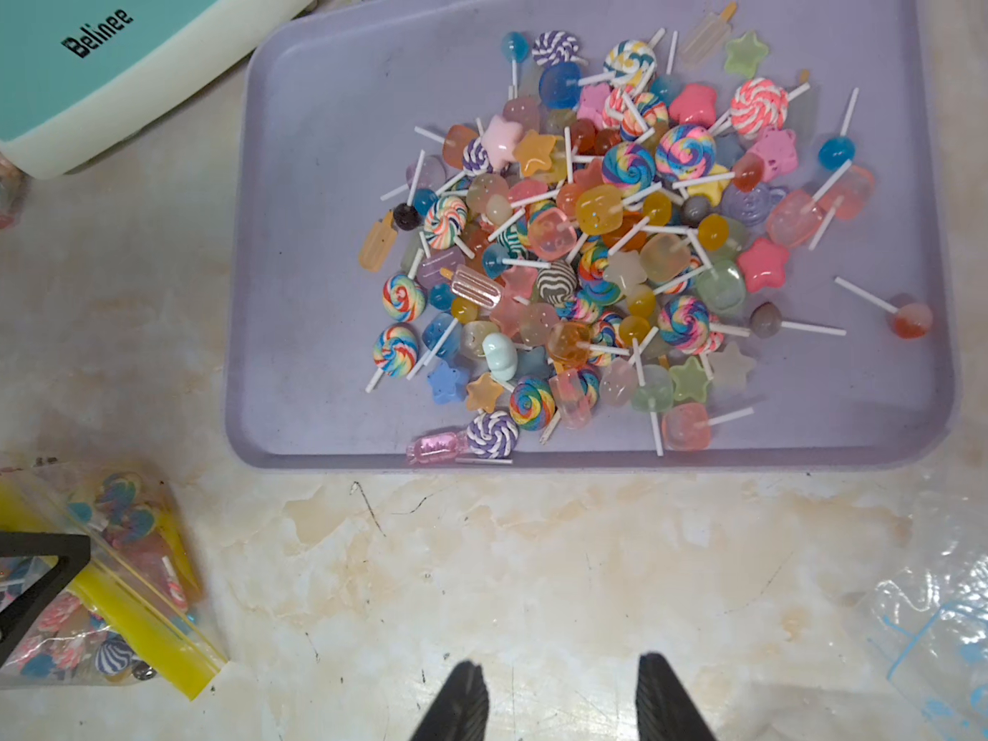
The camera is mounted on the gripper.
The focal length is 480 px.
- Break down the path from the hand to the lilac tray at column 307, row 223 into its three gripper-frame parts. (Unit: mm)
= 165 left, then 53 up, then 263 forward
